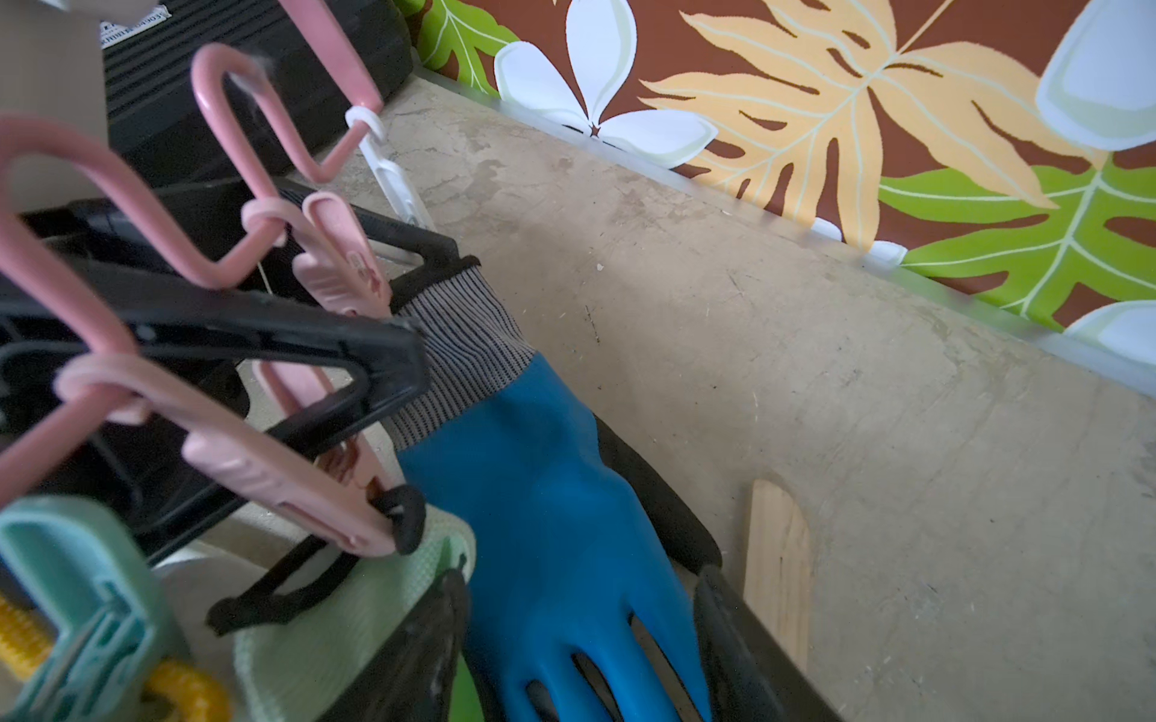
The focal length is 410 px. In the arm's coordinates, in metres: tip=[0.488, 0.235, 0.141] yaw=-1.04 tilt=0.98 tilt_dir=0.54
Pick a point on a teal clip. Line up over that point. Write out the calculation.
Teal clip: at (110, 582)
Going straight down, the gripper lands at: (578, 599)
Error right in the image ≈ -0.087 m
Error up in the image ≈ -0.001 m
Image right, in the arm's axes = (cos(yaw), sin(yaw)) = (cos(-1.04), sin(-1.04)) = (0.506, -0.862)
Image up, in the arm's axes = (-sin(yaw), cos(yaw)) = (0.862, 0.506)
Move = error right × image right + error up × image up = -0.087 × (0.506, -0.862) + (-0.001) × (0.862, 0.506) = (-0.045, 0.074) m
Goal = tip + move = (0.488, 0.235) + (-0.045, 0.074) = (0.443, 0.309) m
Distance to move = √((-0.045)² + 0.074²) = 0.087 m
Lined up already (within 0.02 m)? 0.087 ≥ 0.02, so no
